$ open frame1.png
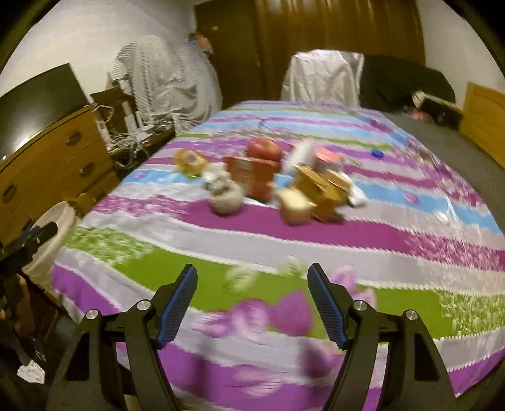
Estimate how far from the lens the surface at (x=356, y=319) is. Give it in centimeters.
6.3 cm
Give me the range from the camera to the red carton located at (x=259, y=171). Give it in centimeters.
27.0 cm
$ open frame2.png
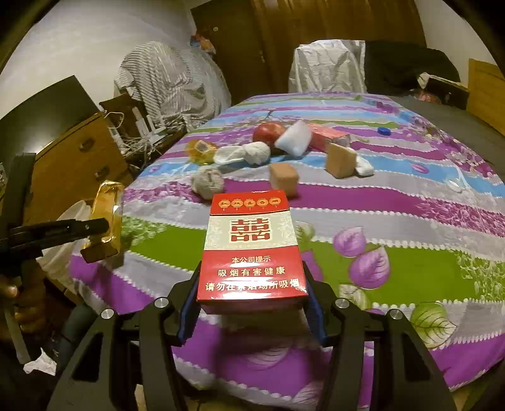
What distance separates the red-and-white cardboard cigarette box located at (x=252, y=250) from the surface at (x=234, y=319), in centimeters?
6.7 cm
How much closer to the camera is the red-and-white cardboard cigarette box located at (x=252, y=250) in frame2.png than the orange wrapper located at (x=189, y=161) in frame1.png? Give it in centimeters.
26.4 cm
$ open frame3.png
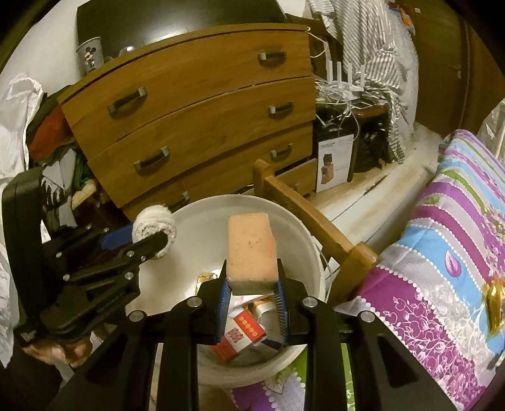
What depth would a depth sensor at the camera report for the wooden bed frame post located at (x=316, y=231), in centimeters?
24.5 cm
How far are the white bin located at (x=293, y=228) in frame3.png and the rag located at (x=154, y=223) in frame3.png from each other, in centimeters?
16.1 cm
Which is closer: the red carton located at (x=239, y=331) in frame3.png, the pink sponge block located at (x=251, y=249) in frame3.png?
the pink sponge block
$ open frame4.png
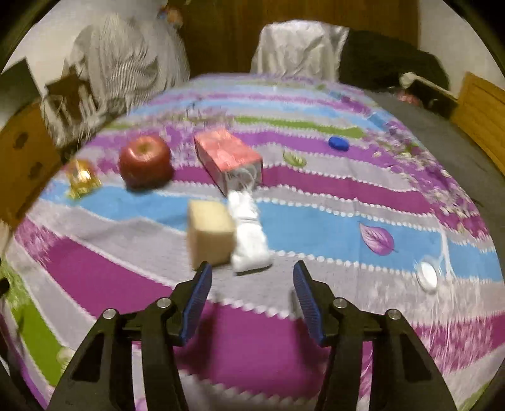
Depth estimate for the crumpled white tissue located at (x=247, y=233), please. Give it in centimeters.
14.5 cm
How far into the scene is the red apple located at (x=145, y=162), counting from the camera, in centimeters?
19.6 cm
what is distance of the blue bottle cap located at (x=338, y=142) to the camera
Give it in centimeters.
27.3 cm
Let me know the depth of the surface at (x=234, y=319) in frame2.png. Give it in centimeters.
13.3 cm
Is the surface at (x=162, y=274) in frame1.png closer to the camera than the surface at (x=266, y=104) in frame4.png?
yes
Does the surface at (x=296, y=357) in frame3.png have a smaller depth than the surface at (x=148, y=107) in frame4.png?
yes
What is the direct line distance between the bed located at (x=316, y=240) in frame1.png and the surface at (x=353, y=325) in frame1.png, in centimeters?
15.6 cm
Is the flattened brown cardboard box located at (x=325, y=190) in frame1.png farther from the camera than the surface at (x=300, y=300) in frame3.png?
yes
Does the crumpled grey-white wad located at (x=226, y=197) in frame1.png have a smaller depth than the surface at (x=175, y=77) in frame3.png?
yes
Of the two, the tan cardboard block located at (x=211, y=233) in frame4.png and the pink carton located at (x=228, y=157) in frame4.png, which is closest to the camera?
the tan cardboard block
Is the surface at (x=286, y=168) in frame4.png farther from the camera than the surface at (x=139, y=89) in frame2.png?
no
